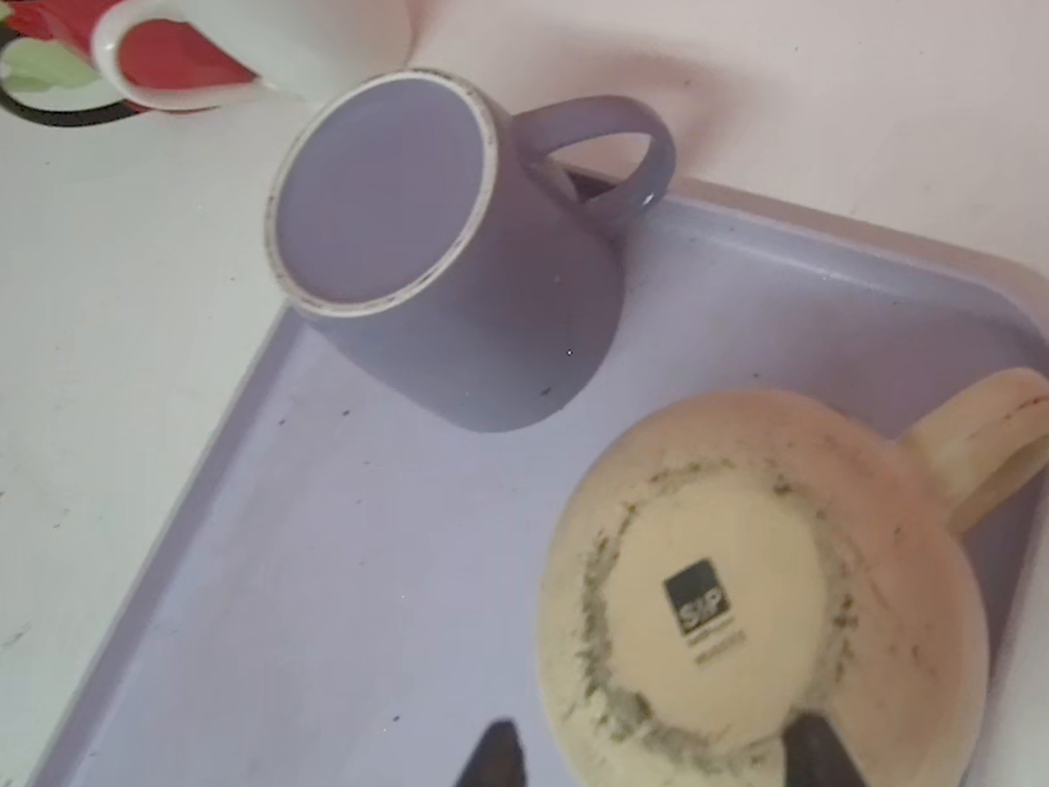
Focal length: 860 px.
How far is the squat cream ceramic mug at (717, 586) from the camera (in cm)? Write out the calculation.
Actual size ≈ 9.3 cm
Endpoints: (552, 540), (989, 662)
Size in the image = √((989 − 552)² + (662 − 540)²) = 454 px
Distance from the camera = focal length × actual size ÷ size in the image = 860 × 9.3 ÷ 454 = 17.6 cm
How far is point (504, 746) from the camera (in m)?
0.09
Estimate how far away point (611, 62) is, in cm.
34.8
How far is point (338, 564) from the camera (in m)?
0.29
